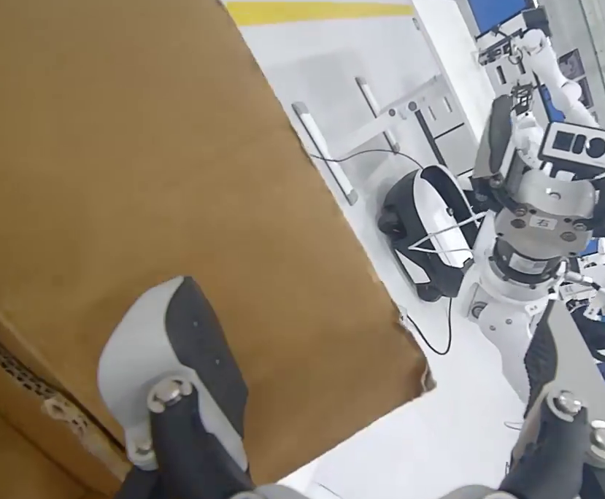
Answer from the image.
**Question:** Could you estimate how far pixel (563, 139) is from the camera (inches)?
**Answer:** 11.3

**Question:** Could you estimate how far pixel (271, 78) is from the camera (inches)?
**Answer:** 63.5

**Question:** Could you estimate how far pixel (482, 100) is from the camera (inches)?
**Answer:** 59.6

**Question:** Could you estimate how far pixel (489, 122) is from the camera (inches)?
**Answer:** 8.8

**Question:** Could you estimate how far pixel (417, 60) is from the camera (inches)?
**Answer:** 122.4

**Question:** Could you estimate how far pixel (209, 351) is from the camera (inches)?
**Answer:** 4.1

